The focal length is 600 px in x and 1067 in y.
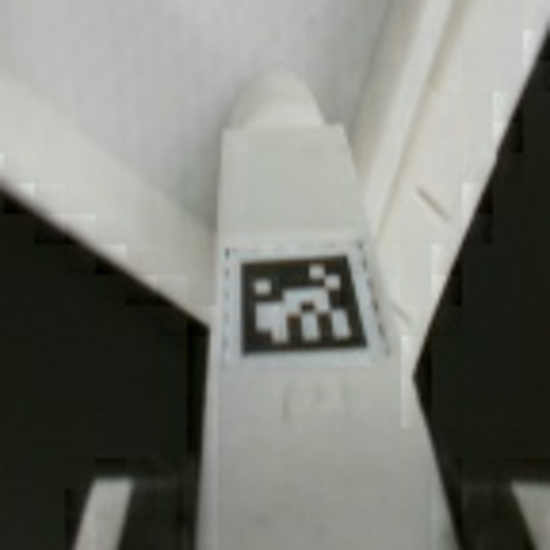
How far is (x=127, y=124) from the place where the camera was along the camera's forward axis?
0.596ft

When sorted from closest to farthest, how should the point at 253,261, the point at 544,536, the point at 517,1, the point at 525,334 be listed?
the point at 544,536, the point at 253,261, the point at 517,1, the point at 525,334

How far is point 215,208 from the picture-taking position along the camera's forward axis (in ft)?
0.624

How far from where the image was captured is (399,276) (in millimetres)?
171

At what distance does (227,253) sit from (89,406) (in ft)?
0.357

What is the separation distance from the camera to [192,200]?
189mm

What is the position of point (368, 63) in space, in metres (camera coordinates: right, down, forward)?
(0.029, -0.037, 0.184)

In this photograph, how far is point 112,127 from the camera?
0.595ft

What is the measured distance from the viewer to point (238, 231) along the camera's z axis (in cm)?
11.4

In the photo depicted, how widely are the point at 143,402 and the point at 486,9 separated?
0.127 m

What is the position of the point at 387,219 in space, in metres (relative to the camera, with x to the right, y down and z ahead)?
(0.031, -0.009, 0.168)

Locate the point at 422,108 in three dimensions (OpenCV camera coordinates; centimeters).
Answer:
(4.0, -2.5, 16.2)

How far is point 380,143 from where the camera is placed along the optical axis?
16.5cm

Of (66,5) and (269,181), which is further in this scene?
(66,5)

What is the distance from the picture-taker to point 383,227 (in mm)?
168

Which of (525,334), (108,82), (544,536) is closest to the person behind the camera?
(544,536)

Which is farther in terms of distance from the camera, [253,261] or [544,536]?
[253,261]

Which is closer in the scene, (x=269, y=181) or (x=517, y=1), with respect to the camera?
(x=269, y=181)

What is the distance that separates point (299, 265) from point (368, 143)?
7.2 centimetres

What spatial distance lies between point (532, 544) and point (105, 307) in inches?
5.78

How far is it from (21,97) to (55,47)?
0.013 m

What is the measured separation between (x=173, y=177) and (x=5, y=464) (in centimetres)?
7.9

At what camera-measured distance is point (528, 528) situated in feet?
0.257
